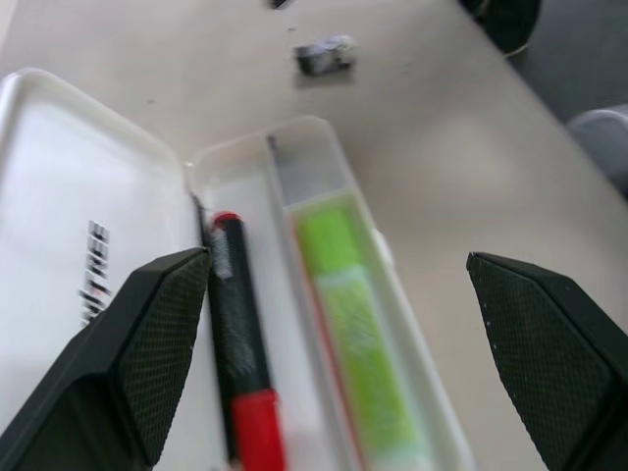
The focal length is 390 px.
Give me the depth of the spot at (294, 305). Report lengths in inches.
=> 7.2 inches
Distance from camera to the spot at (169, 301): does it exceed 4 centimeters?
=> Yes
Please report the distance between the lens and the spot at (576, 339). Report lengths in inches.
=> 2.4 inches
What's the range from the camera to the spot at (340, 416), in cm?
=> 15.6 centimeters
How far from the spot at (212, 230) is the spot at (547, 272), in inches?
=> 6.0 inches
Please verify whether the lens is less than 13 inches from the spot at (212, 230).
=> Yes
